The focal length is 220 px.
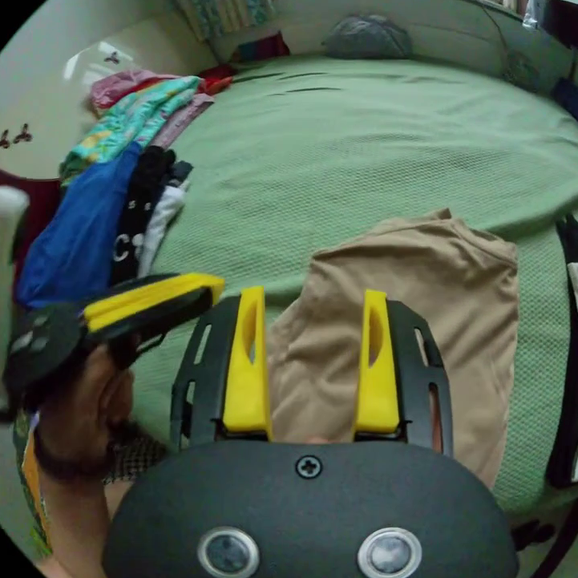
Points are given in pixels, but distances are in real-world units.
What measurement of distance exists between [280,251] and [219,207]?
0.188m

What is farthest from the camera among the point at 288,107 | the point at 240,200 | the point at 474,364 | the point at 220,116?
the point at 220,116

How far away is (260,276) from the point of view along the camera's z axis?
13.93 inches

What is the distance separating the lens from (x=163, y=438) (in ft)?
1.119

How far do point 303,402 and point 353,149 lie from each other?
49.3 centimetres

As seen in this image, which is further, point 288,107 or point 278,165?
point 288,107

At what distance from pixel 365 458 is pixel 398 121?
681 millimetres

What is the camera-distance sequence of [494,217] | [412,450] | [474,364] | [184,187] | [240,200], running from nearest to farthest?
[412,450], [474,364], [494,217], [240,200], [184,187]

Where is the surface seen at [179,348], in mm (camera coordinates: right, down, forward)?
(-194, 100, 361)

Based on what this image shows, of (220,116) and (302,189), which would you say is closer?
(302,189)

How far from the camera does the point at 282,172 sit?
43.6 centimetres

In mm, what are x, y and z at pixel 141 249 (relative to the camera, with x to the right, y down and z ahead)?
(-297, -79, 397)

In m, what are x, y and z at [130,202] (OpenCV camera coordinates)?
(-0.310, -0.166, 0.360)

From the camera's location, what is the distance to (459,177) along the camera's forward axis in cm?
33.6

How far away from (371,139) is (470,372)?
50.3 centimetres

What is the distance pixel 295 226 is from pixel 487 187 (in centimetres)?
40.2

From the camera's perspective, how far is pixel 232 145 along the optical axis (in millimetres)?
562

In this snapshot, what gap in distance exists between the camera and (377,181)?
0.372m

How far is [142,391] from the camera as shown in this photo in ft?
1.184

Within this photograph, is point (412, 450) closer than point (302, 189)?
Yes

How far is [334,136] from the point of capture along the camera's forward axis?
0.461m

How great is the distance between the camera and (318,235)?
35.3 cm

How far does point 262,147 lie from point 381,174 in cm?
31.5
